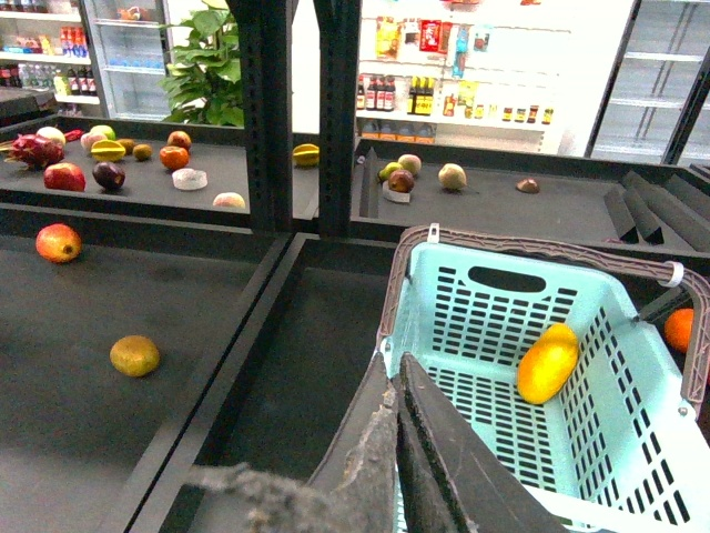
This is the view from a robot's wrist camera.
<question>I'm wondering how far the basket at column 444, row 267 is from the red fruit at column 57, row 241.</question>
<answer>around 77.6 centimetres</answer>
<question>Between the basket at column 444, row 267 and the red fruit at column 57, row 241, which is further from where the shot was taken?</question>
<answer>the red fruit</answer>
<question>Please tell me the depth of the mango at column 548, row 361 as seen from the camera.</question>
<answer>around 59.8 centimetres</answer>
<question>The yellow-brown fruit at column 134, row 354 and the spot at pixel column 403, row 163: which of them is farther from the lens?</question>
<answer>the spot at pixel column 403, row 163</answer>
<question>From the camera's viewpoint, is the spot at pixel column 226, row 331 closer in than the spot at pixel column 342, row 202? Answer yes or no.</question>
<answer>yes</answer>
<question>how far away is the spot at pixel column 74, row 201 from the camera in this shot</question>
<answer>around 105.8 centimetres</answer>
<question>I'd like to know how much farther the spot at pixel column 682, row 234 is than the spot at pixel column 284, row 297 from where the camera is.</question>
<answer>around 39.6 centimetres</answer>
